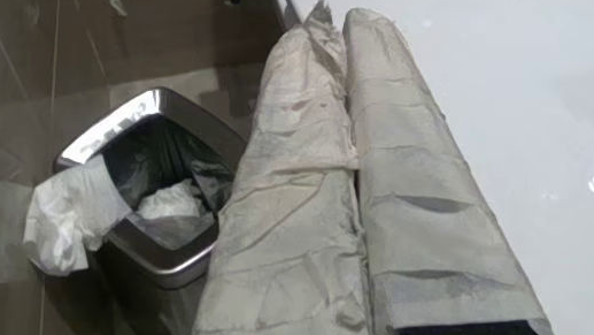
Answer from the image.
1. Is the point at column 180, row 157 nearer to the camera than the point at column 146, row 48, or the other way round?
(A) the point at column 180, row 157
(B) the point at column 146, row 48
A
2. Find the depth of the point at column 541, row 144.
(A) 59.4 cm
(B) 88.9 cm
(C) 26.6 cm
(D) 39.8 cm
A
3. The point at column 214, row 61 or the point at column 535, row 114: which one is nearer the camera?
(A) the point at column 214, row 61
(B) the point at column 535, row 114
B
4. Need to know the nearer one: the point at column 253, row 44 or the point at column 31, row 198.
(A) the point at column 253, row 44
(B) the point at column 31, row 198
B
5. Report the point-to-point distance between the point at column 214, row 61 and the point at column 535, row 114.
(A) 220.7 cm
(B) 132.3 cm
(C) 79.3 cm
C
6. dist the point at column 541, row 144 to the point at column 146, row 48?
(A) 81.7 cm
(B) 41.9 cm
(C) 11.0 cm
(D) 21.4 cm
A
